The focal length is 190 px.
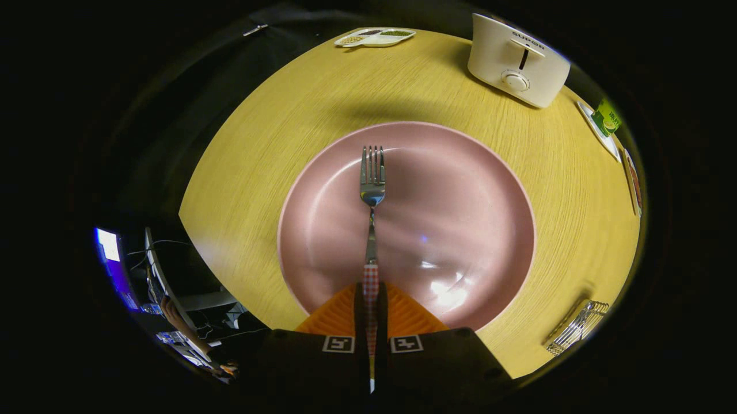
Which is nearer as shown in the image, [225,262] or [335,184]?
[335,184]

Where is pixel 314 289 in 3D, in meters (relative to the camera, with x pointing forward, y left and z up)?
(0.146, 0.051, -0.074)

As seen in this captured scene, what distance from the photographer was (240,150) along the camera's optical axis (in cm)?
20.4

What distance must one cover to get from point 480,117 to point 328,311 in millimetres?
251

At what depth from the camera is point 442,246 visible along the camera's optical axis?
145 millimetres

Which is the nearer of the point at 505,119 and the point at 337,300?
the point at 337,300

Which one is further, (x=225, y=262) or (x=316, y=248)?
(x=225, y=262)

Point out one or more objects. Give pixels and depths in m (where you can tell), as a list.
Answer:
- fork [372, 190]: 0.155 m
- wire cutlery holder [575, 328]
- wooden table [259, 172]: 0.191 m
- white toaster [518, 60]
- pink plate [460, 230]: 0.144 m

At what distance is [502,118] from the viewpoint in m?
0.156

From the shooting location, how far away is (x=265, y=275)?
17.1cm

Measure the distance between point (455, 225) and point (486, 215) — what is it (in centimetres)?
3.1

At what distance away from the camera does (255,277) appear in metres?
0.173

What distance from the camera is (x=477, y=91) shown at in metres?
0.167

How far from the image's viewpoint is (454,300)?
134 millimetres

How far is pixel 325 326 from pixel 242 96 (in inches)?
33.82

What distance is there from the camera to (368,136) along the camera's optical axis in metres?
0.149

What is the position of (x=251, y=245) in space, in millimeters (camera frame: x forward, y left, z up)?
(178, 136, -39)

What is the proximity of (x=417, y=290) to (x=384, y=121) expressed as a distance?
0.629 feet
